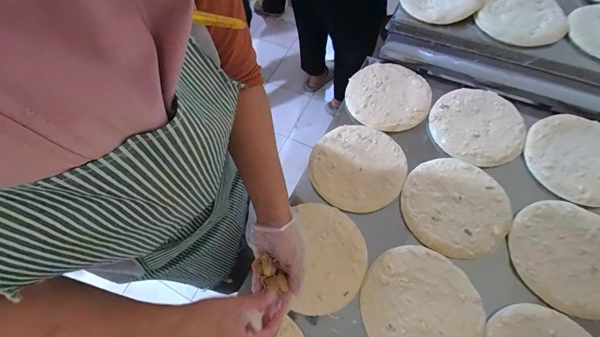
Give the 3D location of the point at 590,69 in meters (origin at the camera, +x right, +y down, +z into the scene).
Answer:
(0.699, -0.239, 0.656)

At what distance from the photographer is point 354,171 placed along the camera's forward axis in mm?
600

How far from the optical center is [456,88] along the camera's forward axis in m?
0.700

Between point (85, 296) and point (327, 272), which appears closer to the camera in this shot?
point (85, 296)

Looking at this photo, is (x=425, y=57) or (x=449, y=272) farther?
(x=425, y=57)

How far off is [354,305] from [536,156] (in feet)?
1.644

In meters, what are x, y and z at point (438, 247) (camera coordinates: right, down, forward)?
(0.267, 0.153, 0.526)

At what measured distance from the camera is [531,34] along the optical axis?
662 mm

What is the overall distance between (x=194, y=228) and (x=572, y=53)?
931mm

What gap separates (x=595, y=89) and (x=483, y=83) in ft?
0.819

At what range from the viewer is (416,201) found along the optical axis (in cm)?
56.0

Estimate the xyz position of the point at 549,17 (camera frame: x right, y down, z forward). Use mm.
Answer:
(611, -370, 668)

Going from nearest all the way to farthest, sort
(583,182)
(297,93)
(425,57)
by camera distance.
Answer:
(583,182)
(425,57)
(297,93)

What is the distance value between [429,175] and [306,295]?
0.352 metres

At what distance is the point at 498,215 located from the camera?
0.532 m

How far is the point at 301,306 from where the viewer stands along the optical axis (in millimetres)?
492

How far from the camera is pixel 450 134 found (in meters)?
0.614

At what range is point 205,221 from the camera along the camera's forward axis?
0.422 metres

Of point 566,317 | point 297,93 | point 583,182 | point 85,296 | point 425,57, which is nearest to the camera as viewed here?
point 85,296

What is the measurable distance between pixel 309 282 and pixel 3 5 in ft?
1.651

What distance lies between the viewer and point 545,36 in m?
0.650

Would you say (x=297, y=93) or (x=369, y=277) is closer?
(x=369, y=277)

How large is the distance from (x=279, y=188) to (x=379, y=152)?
0.979ft
